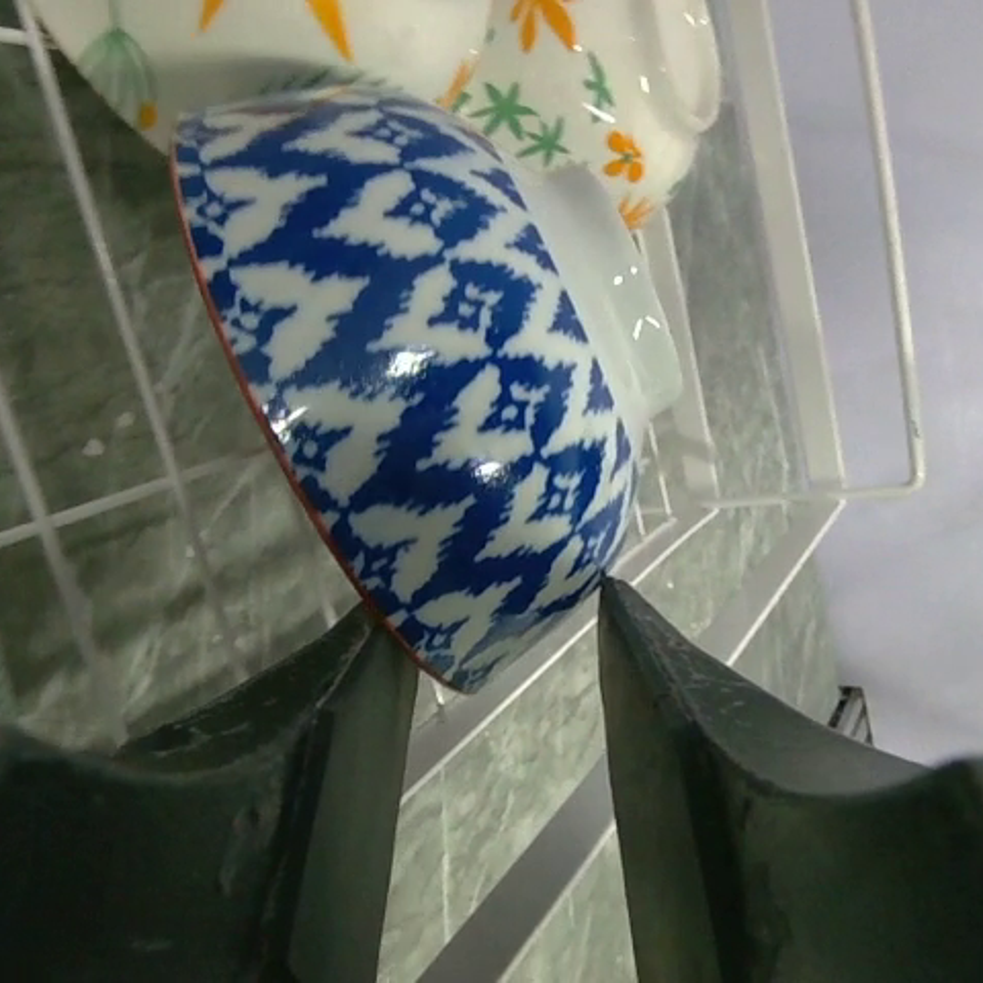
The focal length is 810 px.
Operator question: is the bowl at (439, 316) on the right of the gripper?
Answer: nope
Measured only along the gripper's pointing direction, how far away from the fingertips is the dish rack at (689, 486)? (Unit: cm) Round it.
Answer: 15 cm
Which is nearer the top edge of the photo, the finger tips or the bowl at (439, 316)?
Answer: the bowl at (439, 316)
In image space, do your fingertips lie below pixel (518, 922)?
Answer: nope
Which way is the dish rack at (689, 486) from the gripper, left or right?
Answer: right
